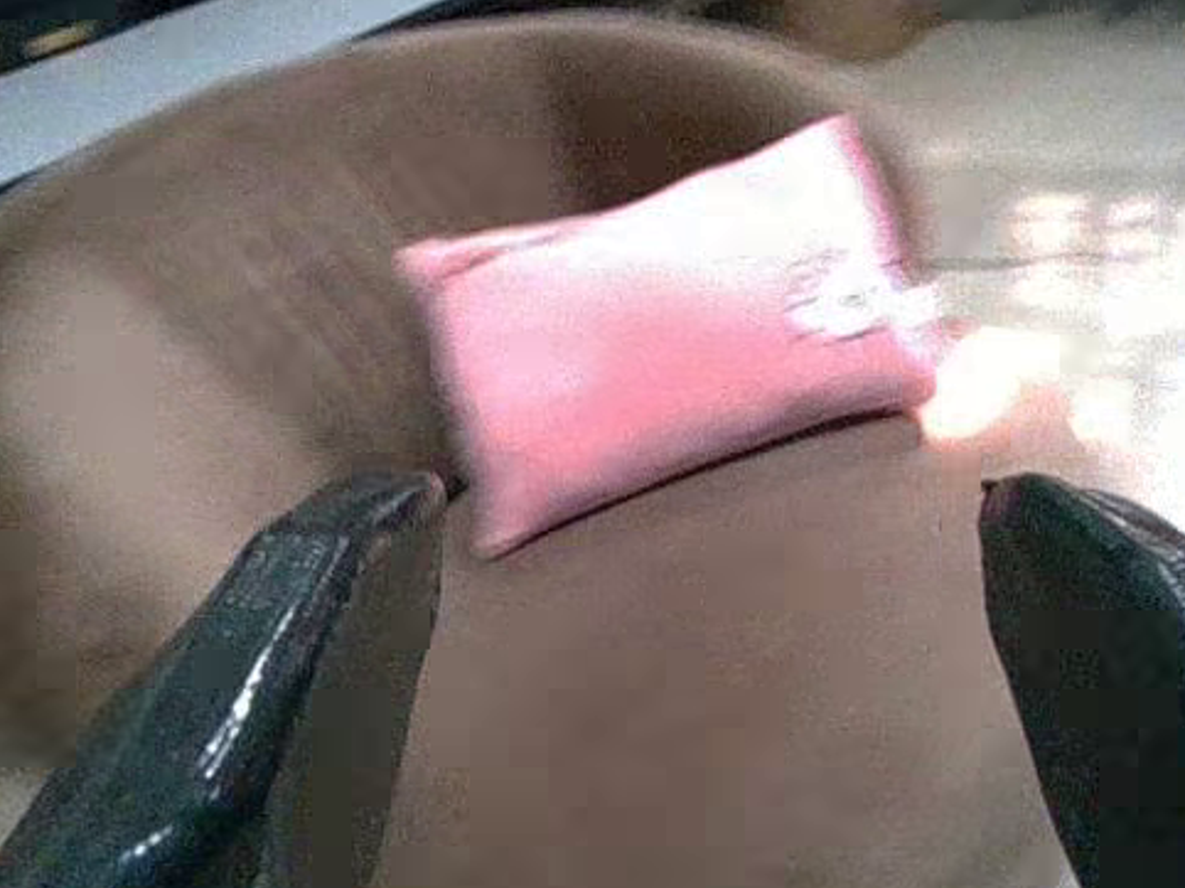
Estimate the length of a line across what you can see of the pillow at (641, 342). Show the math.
True span: about 35.0 cm
Edges: (450, 400), (895, 267)
Apparent span = sqrt((895 - 450)^2 + (400 - 267)^2) = 464 px
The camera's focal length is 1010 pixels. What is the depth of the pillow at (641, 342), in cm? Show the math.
Depth = focal length * true span / apparent span = 1010 * 35.0 / 464 = 76.2 cm
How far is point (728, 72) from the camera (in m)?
0.888
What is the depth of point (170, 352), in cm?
69.4
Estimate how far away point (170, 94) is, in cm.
93.7
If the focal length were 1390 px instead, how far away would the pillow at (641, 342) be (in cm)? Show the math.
Depth = focal length * true span / apparent span = 1390 * 35.0 / 464 = 104.8 cm
